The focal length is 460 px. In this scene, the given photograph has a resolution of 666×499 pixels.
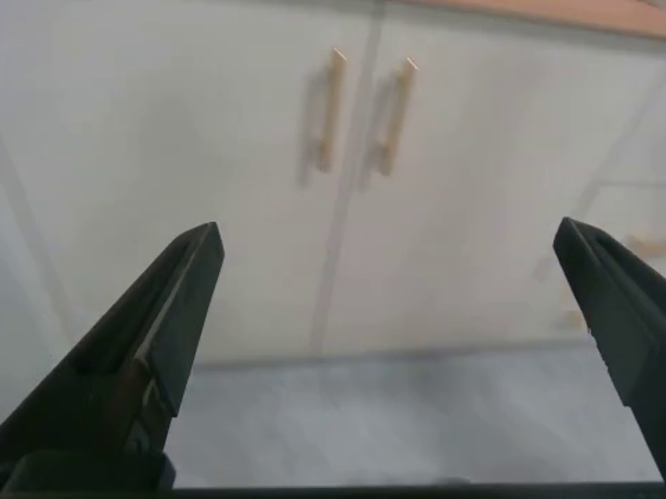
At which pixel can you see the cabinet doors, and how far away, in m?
(360, 165), 0.599 m

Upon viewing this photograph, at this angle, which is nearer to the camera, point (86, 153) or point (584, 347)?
point (86, 153)

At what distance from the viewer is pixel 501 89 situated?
0.56 metres

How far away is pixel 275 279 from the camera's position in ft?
2.35

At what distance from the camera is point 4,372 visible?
59.6 cm

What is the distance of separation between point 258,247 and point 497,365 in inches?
27.62

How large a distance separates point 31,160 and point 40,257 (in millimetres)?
148

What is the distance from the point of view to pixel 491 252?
77.0 cm

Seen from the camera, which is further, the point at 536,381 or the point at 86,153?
the point at 536,381

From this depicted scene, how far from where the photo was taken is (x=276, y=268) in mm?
701

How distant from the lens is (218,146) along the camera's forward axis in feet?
1.78

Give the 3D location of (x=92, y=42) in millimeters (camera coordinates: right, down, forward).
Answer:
(-230, -199, 447)

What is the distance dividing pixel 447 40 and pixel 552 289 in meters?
0.58

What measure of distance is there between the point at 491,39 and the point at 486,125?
112mm

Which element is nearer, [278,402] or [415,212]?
[415,212]

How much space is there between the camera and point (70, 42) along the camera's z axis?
1.457 feet

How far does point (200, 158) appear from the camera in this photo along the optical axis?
550mm

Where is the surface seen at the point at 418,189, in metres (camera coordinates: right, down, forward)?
(0.122, -0.086, 0.642)
